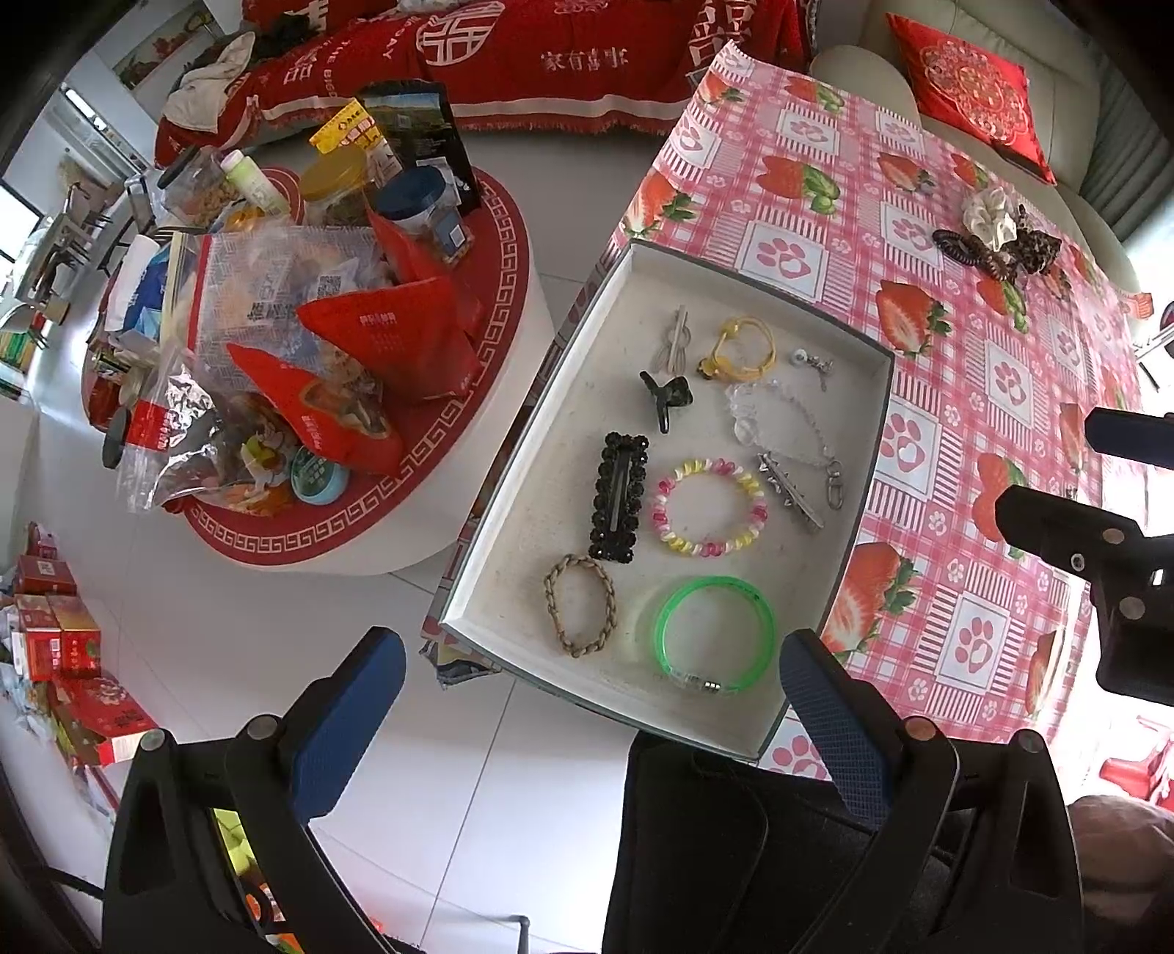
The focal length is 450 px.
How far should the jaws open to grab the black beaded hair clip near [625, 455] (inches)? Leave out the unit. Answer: 1.1
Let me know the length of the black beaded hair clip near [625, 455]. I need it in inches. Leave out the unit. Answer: 3.0
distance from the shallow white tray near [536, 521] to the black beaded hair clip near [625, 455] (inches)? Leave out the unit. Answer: 2.7
